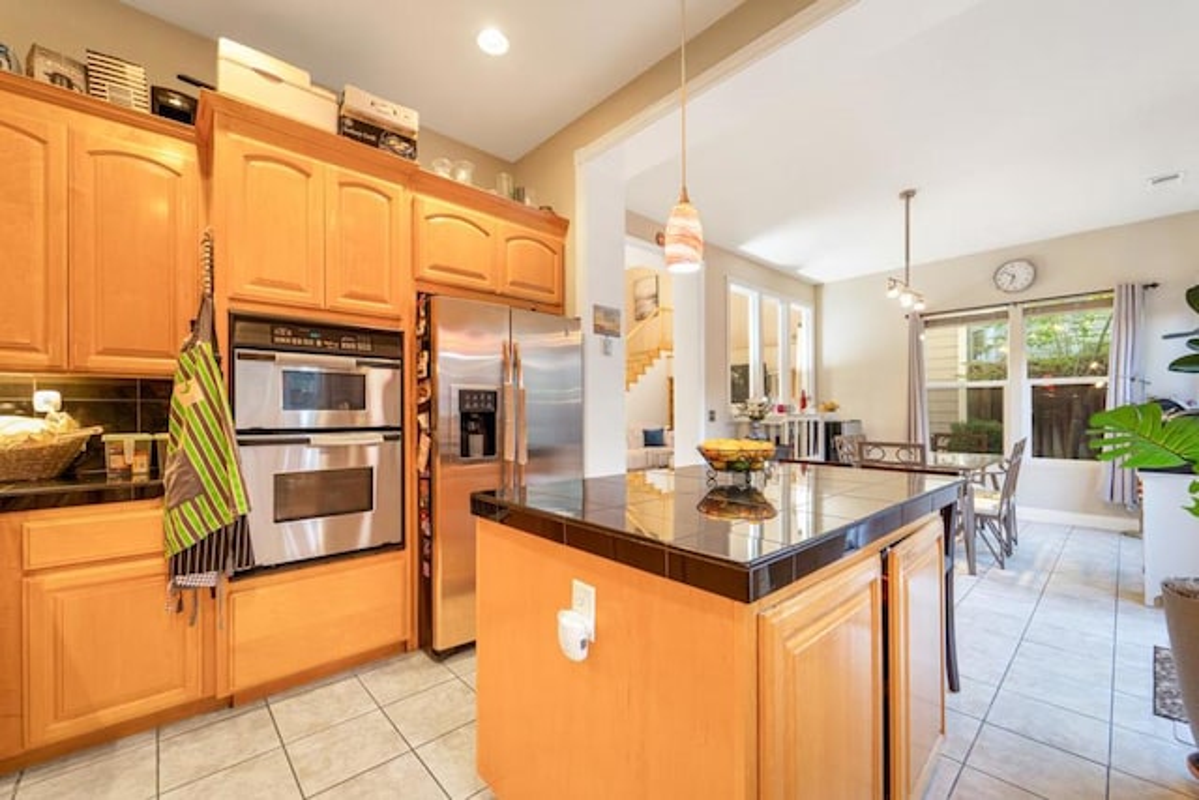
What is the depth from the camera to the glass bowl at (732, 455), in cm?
161.7
